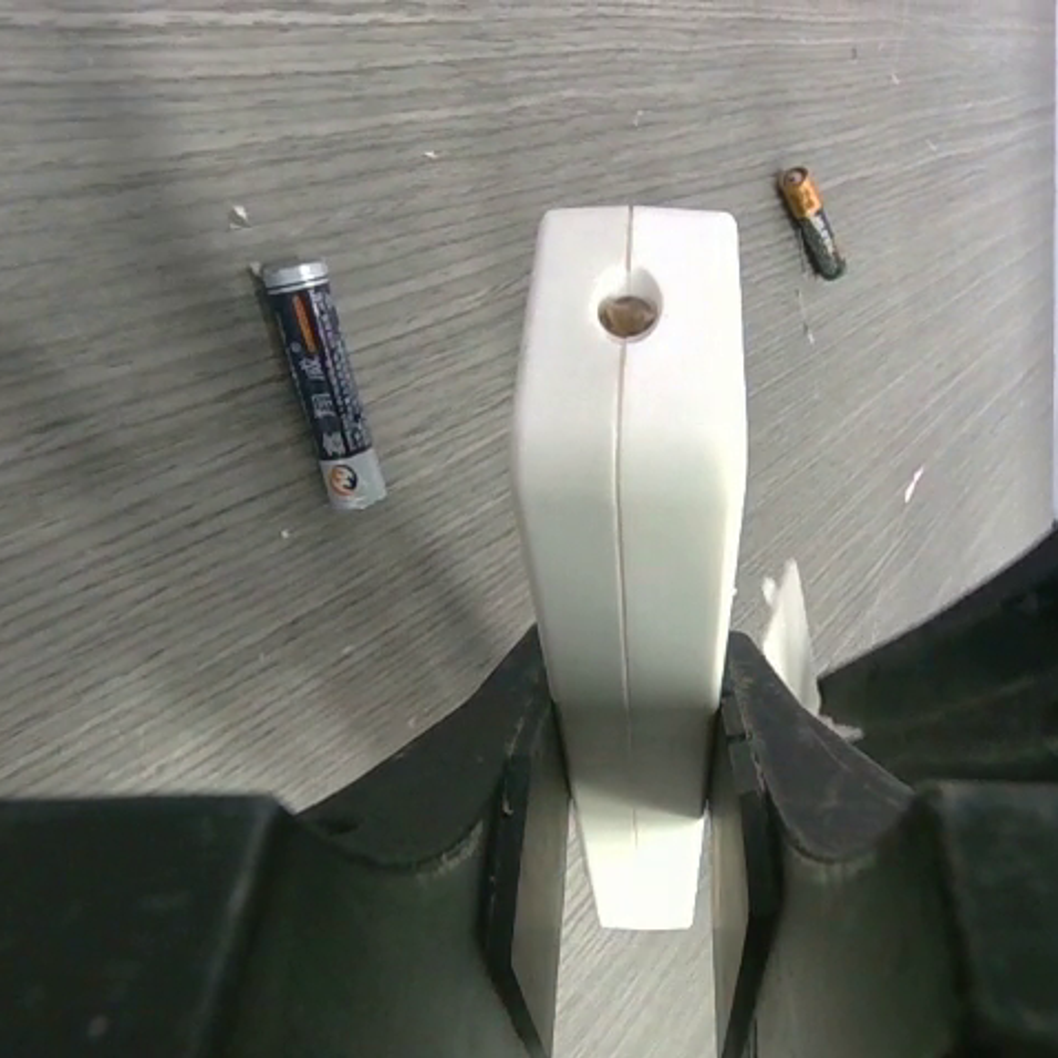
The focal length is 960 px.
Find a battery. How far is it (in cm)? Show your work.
Location: (295, 282)
Edge pixels: (291, 262), (357, 508)
Size in pixels = √((357 − 291)² + (508 − 262)²) = 255 px
Real size ≈ 4.2 cm
Distance = focal length × real size ÷ size in pixels = 960 × 4.2 ÷ 255 = 15.8 cm
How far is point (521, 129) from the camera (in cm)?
20.4
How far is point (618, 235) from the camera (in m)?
0.09
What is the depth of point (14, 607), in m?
0.13
